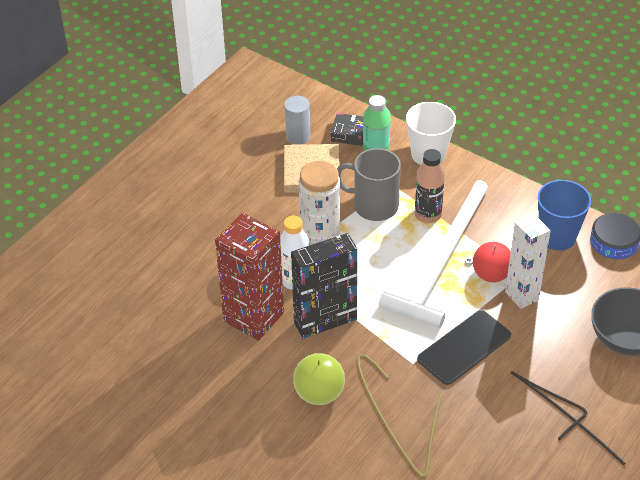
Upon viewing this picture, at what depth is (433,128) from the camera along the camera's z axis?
251.9 cm

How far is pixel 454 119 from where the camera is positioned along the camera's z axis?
8.050 feet

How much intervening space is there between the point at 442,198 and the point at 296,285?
367 millimetres

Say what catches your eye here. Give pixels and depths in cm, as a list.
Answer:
- cylinder [297, 120]: 249.9 cm

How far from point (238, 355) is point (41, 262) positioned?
0.408m

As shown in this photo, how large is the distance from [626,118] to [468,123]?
0.455 metres

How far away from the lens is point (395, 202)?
239.9 centimetres

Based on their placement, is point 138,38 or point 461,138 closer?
point 461,138

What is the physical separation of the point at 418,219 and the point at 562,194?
25.7 centimetres

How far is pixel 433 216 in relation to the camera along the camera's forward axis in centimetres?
239.4

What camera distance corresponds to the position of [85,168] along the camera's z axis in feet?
12.377

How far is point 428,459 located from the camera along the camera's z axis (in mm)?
2066

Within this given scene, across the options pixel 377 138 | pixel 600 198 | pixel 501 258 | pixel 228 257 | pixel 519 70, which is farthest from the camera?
pixel 519 70

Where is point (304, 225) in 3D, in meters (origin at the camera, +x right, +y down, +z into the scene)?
(-0.027, -0.025, 2.344)

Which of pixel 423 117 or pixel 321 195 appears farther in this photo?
pixel 423 117

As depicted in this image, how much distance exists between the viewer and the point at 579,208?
234.7cm

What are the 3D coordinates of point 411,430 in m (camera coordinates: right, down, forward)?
(0.143, 0.297, 2.108)

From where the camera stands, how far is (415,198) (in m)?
2.392
